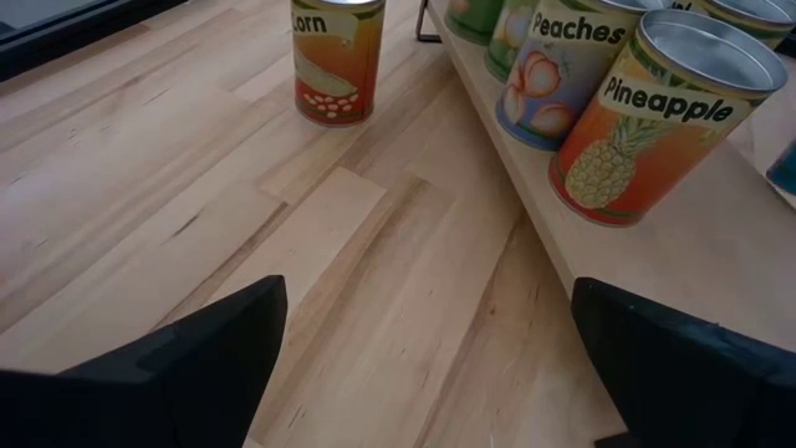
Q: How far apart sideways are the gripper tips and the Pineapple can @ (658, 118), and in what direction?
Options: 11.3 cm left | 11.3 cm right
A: 11.3 cm right
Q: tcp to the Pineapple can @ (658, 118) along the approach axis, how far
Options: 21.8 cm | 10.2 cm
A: 10.2 cm
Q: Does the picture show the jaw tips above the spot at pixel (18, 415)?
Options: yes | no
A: yes
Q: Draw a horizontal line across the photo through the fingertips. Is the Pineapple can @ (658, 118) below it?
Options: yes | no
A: no
